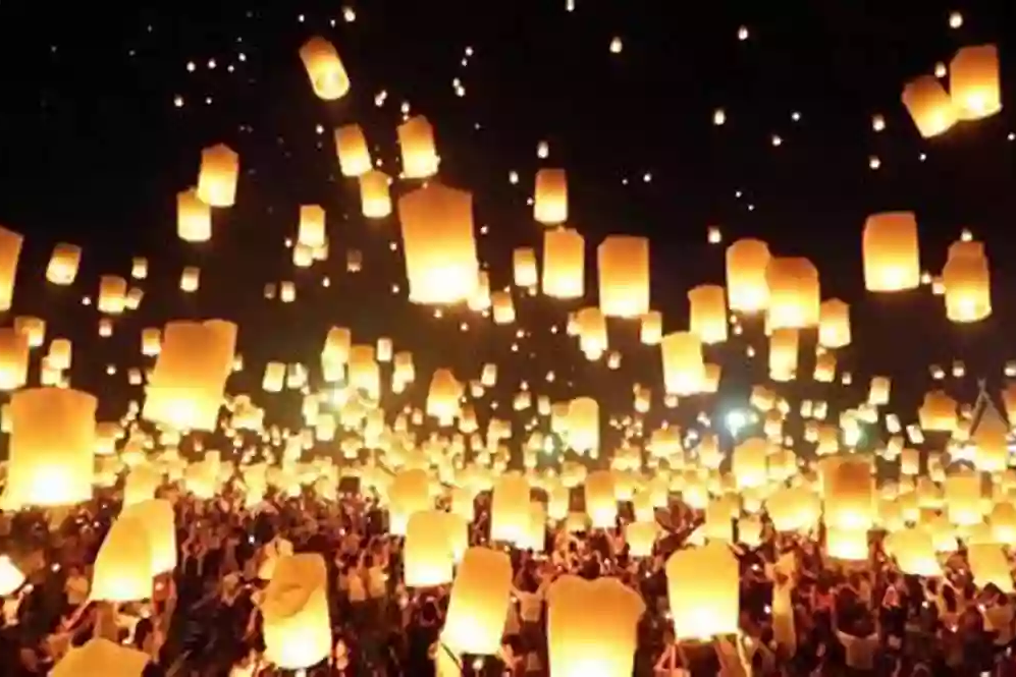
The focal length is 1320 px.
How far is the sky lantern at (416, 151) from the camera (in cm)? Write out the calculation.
Edges: (414, 116), (423, 179)
True size ≈ 40.0 cm
Size in pixels = √((423 - 414)² + (179 - 116)²) = 64 px
Distance from the camera = focal length · true size / size in pixels = 1320 · 40.0 / 64 = 825.0 cm
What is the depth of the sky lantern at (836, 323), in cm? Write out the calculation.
Edges: (832, 298), (835, 349)
True size ≈ 37.3 cm
Size in pixels = √((835 - 832)² + (349 - 298)²) = 51 px
Distance from the camera = focal length · true size / size in pixels = 1320 · 37.3 / 51 = 965.4 cm
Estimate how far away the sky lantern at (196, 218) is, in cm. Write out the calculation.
Edges: (194, 188), (193, 242)
True size ≈ 38.7 cm
Size in pixels = √((194 - 193)² + (242 - 188)²) = 54 px
Distance from the camera = focal length · true size / size in pixels = 1320 · 38.7 / 54 = 946.0 cm
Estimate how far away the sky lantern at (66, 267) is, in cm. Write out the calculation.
Edges: (70, 243), (57, 285)
True size ≈ 37.2 cm
Size in pixels = √((70 - 57)² + (285 - 243)²) = 44 px
Distance from the camera = focal length · true size / size in pixels = 1320 · 37.2 / 44 = 1116.0 cm
